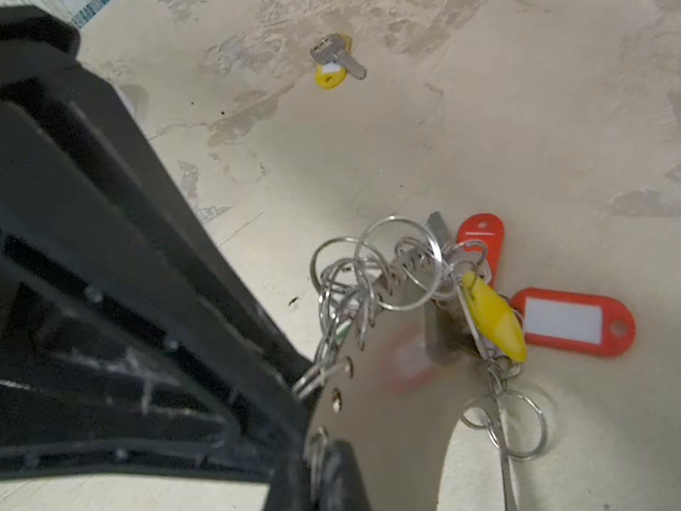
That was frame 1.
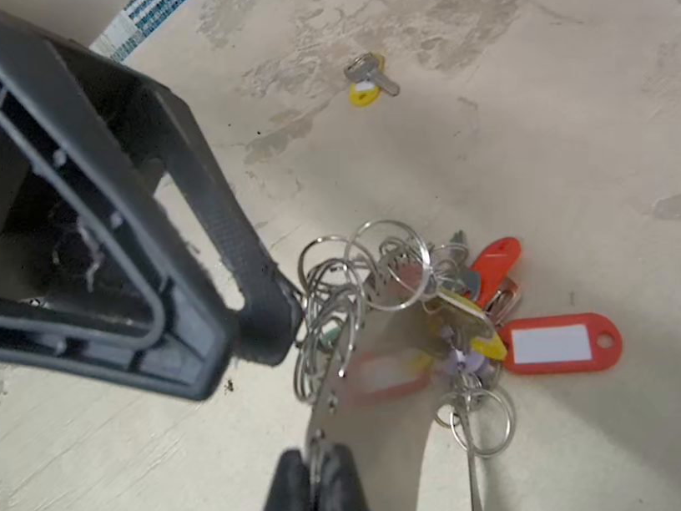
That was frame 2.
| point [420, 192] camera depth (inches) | 12.7 |
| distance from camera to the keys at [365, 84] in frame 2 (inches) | 15.3 |
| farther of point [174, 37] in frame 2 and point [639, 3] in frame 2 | point [174, 37] in frame 2 |
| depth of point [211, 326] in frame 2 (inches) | 3.9 |
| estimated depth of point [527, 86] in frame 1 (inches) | 12.3 |
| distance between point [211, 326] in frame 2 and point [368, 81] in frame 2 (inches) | 12.6 |
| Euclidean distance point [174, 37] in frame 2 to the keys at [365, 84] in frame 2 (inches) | 11.9 |
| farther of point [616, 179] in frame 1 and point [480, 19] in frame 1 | point [480, 19] in frame 1 |
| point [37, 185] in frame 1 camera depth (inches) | 3.2 |
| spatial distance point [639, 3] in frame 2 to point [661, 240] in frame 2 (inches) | 6.0 |
